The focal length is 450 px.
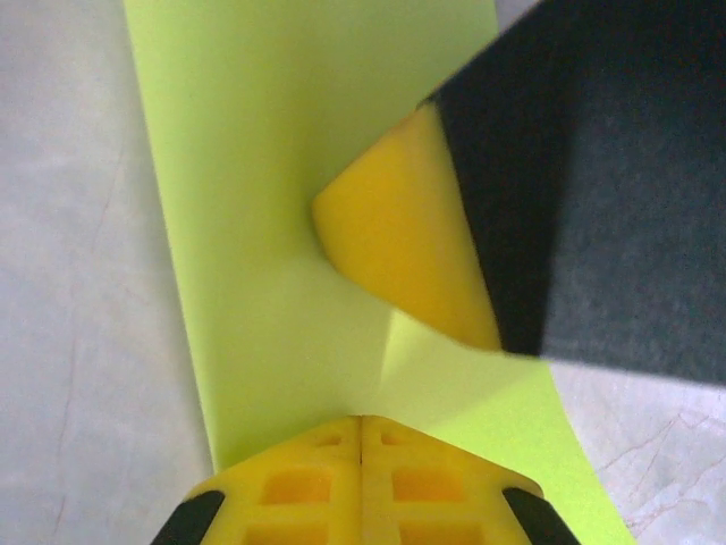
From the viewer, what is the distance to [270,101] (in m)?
0.08

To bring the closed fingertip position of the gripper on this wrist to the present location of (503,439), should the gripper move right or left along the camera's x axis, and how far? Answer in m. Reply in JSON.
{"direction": "right", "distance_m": 0.039}

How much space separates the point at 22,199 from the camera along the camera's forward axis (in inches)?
2.46

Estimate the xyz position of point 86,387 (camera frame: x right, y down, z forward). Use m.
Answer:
(-0.042, 0.018, 0.068)

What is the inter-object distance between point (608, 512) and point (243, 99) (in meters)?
0.17

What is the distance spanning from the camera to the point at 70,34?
0.06 metres

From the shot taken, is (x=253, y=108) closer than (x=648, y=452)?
Yes

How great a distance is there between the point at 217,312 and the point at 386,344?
1.44 inches

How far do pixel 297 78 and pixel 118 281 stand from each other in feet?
0.15

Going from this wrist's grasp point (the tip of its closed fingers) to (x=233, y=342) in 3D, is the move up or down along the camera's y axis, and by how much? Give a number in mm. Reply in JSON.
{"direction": "up", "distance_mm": 23}

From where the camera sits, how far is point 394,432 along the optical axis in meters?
0.08

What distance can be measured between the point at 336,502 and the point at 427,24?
9.5 cm

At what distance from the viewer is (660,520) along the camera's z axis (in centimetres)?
17.7

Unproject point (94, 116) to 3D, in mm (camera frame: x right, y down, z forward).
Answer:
(-39, -24, 66)

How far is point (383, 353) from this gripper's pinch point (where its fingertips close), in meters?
0.02

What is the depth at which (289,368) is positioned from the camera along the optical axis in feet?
0.27

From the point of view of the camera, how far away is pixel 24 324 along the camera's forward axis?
0.208ft

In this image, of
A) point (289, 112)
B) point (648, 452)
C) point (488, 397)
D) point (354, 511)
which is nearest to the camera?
point (354, 511)

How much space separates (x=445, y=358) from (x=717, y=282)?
0.221ft

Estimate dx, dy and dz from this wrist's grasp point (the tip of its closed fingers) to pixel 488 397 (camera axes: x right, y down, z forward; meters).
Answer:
(0.034, -0.003, 0.023)

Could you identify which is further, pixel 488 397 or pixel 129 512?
pixel 488 397

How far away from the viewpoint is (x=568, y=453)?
13.8 centimetres

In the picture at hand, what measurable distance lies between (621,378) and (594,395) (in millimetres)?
16

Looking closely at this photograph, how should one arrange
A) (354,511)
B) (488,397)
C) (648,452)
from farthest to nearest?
1. (648,452)
2. (488,397)
3. (354,511)

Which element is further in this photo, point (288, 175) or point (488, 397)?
point (488, 397)

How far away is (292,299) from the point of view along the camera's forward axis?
0.269ft

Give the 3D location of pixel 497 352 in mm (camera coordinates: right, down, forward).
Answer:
(19, 11, 60)
